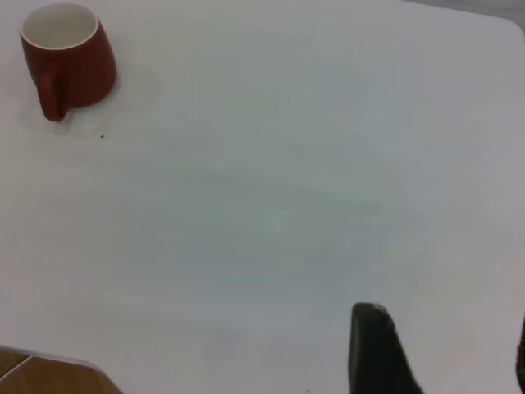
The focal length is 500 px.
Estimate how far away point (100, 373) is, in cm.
42.6
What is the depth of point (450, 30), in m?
0.67
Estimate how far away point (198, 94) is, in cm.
59.6
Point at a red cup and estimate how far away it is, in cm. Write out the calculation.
Position in the image: (70, 59)
Edge pixels: (30, 70), (109, 44)
Span in pixels = √((109 − 30)² + (70 − 44)²) = 83 px
Real span ≈ 8.8 cm
Distance = focal length × real span / span in pixels = 500 × 8.8 / 83 = 53.0 cm
